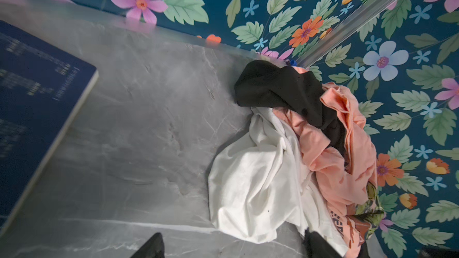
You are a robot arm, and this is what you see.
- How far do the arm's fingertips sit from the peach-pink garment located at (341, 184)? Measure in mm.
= 192
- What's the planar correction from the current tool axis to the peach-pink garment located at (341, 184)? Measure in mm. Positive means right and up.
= 139, -59
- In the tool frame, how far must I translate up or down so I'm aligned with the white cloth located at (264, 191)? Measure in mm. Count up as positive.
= -48
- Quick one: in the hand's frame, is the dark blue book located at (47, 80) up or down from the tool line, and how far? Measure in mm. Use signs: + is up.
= 69
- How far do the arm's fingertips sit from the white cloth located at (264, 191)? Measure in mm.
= 110
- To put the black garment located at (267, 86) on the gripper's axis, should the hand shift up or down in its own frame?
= up
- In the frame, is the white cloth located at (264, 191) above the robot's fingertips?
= yes
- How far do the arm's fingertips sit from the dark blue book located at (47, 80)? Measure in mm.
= 180
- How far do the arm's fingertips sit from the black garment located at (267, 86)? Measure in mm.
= 185
